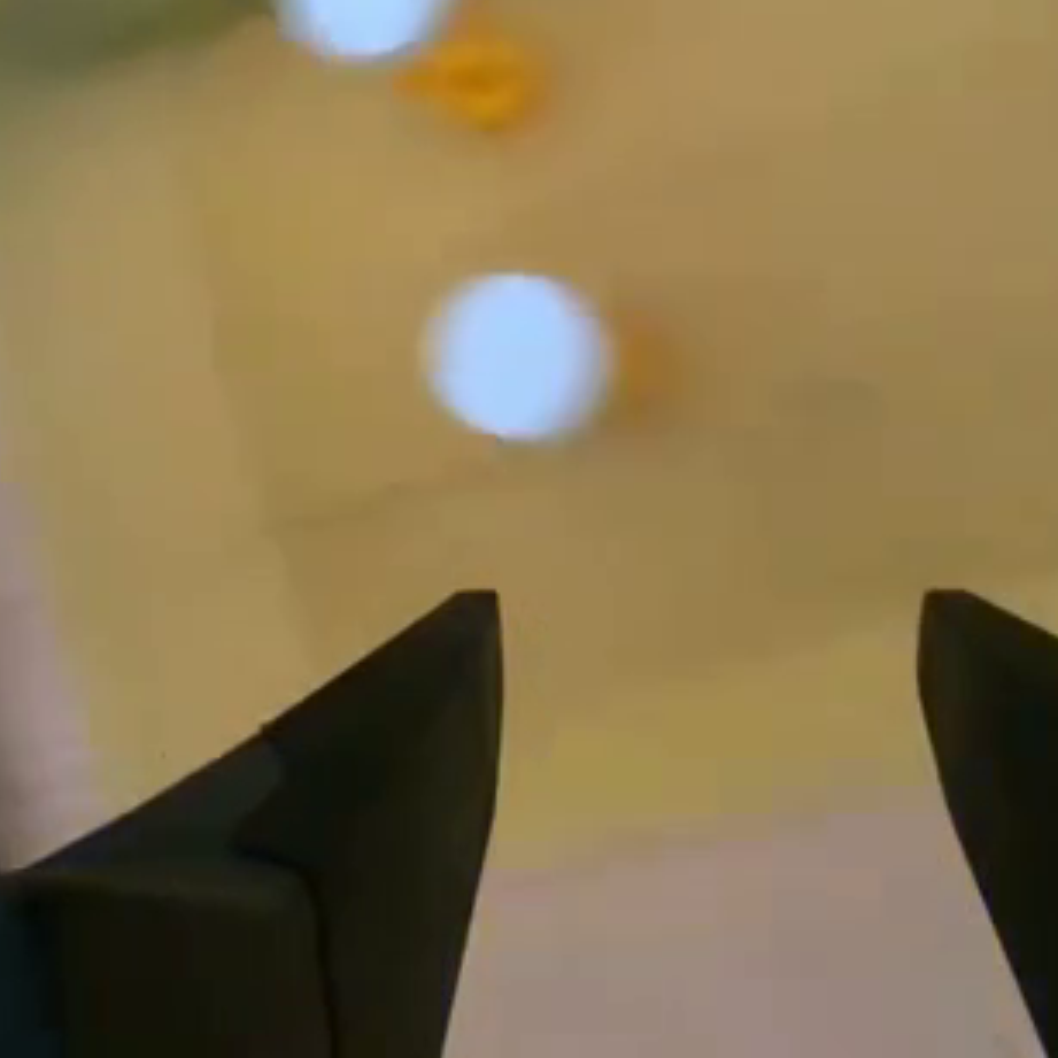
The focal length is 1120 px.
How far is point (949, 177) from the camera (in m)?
0.222
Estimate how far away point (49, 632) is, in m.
0.267
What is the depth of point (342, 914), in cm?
6.3
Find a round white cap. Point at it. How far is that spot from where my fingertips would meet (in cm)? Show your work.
Where the fingertips would meet: pixel (718, 646), depth ≈ 11.0 cm
Round white cap: pixel (518, 353), depth ≈ 17.5 cm
Forward = object depth - fingertip depth = 17.5 - 11.0 = 6.5 cm
Right of the fingertips ≈ -2.5 cm
Down from the fingertips ≈ -3.4 cm
Distance = √(forward² + right² + down²) = √(6.5² + (-2.5)² + (-3.4)²) = 7.7 cm
